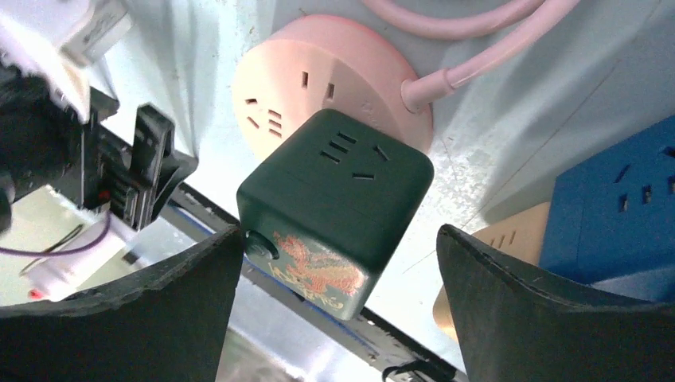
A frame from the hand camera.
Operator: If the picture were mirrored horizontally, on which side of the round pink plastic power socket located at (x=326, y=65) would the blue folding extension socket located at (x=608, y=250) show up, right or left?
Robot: left
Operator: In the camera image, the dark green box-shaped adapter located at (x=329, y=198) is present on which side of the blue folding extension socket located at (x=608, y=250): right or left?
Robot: left
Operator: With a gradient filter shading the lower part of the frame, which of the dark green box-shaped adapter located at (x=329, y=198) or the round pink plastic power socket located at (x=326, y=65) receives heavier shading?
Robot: the dark green box-shaped adapter
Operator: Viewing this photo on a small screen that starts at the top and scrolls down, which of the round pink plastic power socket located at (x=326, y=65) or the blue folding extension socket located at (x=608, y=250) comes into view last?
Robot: the blue folding extension socket
